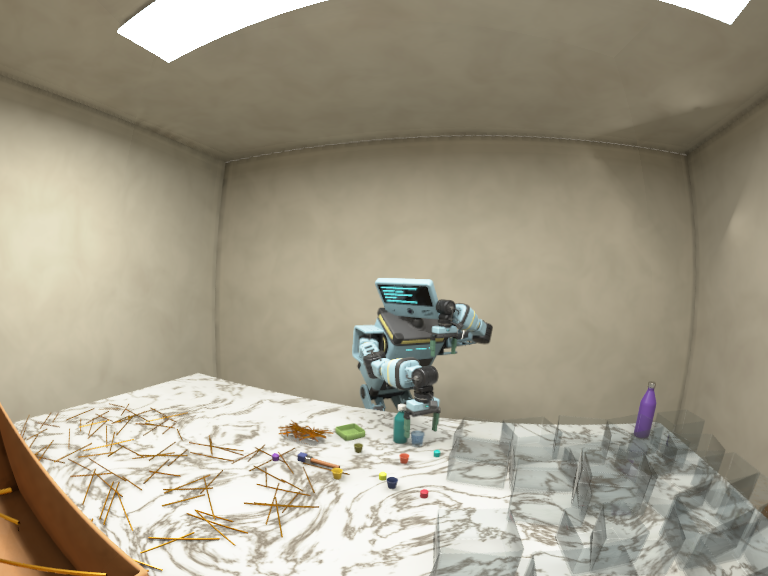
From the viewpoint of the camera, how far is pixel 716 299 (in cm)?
171.1

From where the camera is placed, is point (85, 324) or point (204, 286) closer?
point (85, 324)

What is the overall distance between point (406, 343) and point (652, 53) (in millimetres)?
2046

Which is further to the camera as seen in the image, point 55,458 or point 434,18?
point 434,18

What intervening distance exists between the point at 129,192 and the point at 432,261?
8.387 feet

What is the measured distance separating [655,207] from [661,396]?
1.585 m

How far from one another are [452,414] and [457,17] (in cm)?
269.8

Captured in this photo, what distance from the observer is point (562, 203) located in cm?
236.7

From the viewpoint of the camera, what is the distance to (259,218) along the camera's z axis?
3113 mm

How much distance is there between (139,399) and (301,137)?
238.9cm

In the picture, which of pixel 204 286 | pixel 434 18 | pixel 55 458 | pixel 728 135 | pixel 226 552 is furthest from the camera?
pixel 204 286

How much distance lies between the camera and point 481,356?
8.397ft

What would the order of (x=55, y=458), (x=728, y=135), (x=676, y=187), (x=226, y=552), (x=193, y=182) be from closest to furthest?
(x=226, y=552) → (x=55, y=458) → (x=728, y=135) → (x=676, y=187) → (x=193, y=182)

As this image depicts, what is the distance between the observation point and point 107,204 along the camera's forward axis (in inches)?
76.90

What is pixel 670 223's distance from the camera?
6.855 ft

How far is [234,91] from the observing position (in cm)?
185.9

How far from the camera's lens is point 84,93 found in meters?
1.420

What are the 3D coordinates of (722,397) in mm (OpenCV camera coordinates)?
(2434, 787, 1489)

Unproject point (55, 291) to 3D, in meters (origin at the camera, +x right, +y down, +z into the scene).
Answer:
(-2.257, 0.024, 1.567)

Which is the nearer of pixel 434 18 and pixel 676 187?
pixel 434 18

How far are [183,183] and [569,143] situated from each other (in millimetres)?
3428

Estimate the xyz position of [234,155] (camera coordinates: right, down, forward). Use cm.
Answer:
(-152.6, -135.3, 307.2)

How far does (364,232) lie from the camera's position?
2816mm
